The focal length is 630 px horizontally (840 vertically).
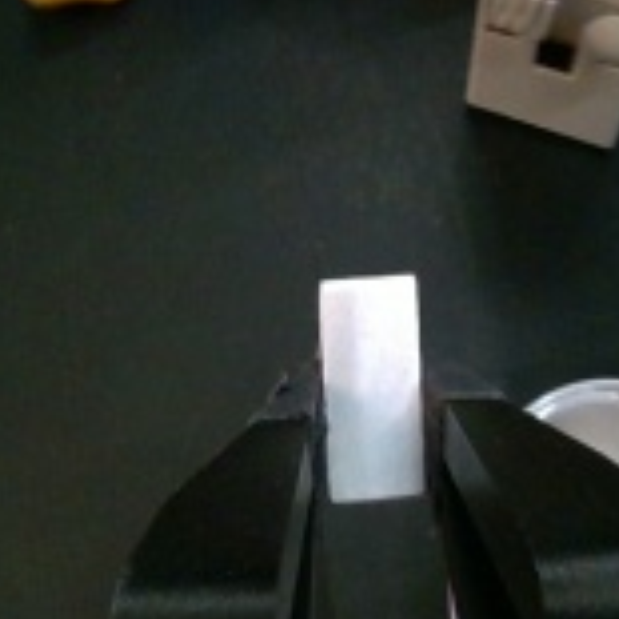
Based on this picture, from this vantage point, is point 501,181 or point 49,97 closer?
point 501,181

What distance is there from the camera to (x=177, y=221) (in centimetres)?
31.3

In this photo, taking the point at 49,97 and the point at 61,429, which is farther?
the point at 49,97

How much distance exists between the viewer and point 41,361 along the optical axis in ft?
0.99

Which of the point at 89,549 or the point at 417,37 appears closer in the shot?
the point at 89,549

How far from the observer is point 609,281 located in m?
0.27

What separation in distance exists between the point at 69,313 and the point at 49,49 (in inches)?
4.81

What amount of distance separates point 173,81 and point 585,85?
20.6cm

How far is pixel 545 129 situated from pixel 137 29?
220 millimetres

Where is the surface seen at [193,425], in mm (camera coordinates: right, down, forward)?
(-51, 39, 282)

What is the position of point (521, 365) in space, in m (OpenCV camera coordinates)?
(0.092, 0.018, 0.267)

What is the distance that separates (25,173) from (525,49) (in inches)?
9.92

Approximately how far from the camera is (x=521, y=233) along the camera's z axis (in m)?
0.28

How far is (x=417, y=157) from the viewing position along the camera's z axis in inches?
11.85

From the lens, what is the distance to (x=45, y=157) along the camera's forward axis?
1.103ft

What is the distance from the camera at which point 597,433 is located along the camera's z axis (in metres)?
0.22

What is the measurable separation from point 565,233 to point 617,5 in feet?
0.31

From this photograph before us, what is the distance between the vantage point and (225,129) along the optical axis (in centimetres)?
32.4

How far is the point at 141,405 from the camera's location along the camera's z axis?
0.945 ft

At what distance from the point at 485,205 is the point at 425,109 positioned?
49mm

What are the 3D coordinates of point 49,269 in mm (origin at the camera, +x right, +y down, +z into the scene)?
(-128, -15, 315)
